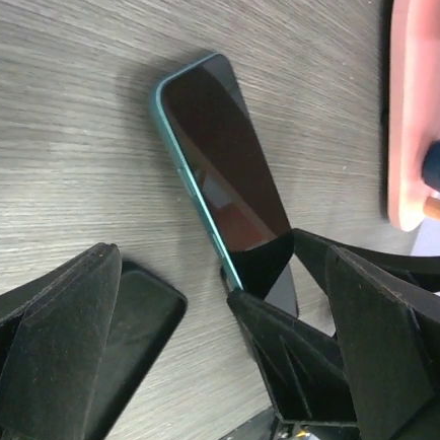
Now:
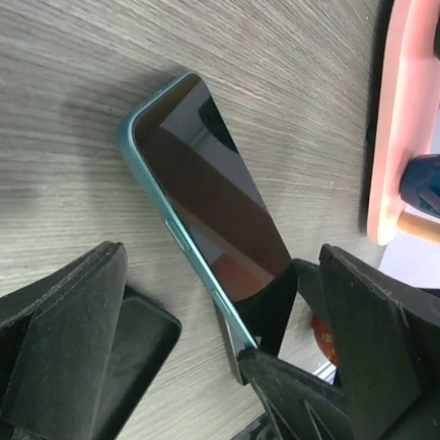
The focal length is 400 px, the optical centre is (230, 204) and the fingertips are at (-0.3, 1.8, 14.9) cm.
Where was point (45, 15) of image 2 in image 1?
[38, 24]
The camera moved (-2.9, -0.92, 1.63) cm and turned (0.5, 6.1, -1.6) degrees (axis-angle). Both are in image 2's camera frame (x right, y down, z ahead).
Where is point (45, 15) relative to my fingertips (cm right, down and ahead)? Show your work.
Match in image 1: (38, 24)
Lens distortion: small
Without the rotation = (38, 24) rotated by (-0.5, -6.1, 1.6) degrees = (-11, 12)
Disparity in x = -11 − 45 = -56 px
Pixels from centre = -11 − 230 = -241 px
Depth = (focal length × move right − pixels from centre × move ahead) / disparity = (400 × (-2.9) − (-241) × 1.63) / (-56) = (-1160 − (-392.83)) / (-56) = -767.17 / (-56) = 13.7 cm
Right of the camera = (x − centre x) × depth / focal length = (45 − 230) × 13.7 / 400 = -6.3 cm
Down from the camera = (y − centre y) × depth / focal length = (15 − 204) × 13.7 / 400 = -6.5 cm
Offset = (right, down, depth) − fingertips = (-6.3, -6.5, 13.7) − (-0.3, 1.8, 14.9) = (-6.0, -8.3, -1.2) cm
Is that point where the fingertips would close? no
